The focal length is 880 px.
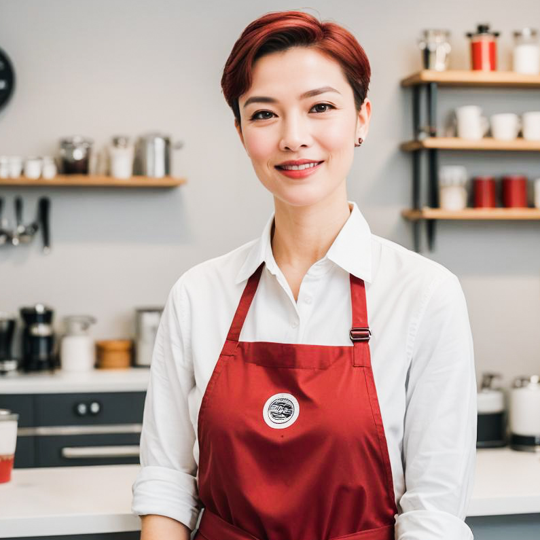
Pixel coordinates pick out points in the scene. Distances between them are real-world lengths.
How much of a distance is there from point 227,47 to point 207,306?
2730 mm

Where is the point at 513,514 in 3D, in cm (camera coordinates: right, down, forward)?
(56, 57, 202)

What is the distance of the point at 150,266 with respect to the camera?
4.06 m

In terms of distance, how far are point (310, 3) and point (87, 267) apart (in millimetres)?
1594

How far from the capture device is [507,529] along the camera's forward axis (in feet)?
6.61

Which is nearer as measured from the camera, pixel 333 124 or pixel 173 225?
pixel 333 124

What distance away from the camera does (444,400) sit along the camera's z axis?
4.45 feet

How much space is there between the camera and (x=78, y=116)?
4.02 metres

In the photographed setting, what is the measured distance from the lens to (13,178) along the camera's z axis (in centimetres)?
381

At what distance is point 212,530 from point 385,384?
39cm

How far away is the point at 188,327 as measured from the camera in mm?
1543

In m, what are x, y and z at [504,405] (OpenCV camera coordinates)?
(0.88, 0.51, 3.27)

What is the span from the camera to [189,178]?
405 cm

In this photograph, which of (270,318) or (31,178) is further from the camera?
(31,178)

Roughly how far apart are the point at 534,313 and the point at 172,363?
2.92 metres

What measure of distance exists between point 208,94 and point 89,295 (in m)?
1.08

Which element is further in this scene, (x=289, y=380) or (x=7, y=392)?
(x=7, y=392)

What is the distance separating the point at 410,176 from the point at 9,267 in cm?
189

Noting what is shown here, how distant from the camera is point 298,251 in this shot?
5.08 feet

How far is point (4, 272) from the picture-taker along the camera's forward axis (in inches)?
159

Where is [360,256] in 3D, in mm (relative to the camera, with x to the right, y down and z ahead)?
(154, -23, 1491)
